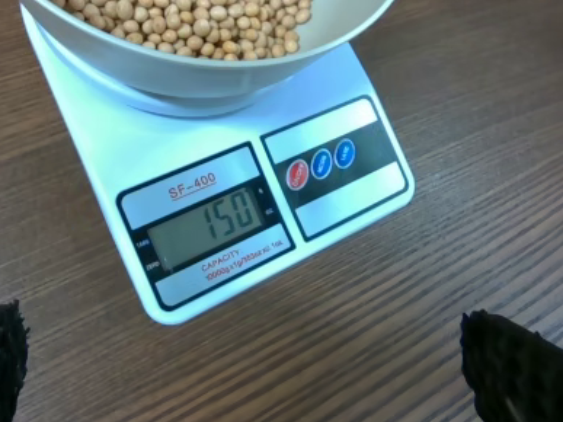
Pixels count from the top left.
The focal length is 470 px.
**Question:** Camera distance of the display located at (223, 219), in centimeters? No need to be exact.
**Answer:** 22 centimeters.

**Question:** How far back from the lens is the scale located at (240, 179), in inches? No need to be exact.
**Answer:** 9 inches.

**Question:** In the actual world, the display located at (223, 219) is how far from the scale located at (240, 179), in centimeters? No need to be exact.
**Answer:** 2 centimeters.

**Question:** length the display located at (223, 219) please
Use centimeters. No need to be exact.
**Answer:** 5 centimeters.

